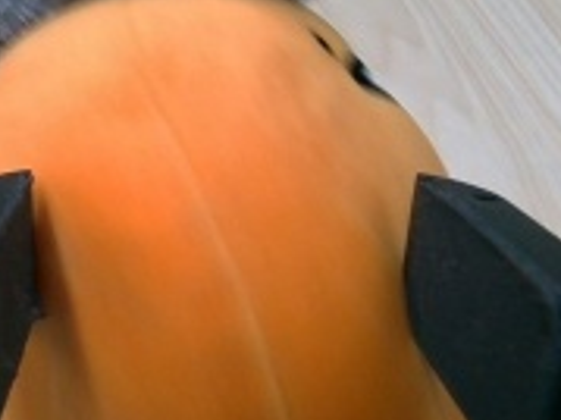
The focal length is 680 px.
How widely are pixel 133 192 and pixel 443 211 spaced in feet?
0.13

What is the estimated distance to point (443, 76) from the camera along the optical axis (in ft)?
0.94

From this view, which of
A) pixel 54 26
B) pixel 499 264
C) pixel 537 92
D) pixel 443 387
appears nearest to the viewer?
pixel 499 264

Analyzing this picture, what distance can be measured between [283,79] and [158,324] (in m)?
0.04

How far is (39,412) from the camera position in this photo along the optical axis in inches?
3.61

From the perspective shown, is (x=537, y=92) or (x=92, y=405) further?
(x=537, y=92)

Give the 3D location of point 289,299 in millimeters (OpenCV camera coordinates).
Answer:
(1, 11, 91)

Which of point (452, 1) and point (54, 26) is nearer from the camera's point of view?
point (54, 26)

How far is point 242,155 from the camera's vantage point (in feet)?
0.31

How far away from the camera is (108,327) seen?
0.288ft

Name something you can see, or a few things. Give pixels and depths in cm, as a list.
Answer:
- orange papaya-like fruit (227, 264): 8.9 cm

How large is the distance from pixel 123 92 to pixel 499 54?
237 mm

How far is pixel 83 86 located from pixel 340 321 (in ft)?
0.16

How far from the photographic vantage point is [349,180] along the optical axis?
101 mm

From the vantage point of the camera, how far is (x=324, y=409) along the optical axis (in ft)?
0.29

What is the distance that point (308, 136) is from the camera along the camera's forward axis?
99 millimetres

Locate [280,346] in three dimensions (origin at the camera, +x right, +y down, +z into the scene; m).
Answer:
(0.000, 0.017, 0.089)

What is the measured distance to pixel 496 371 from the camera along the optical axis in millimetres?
83
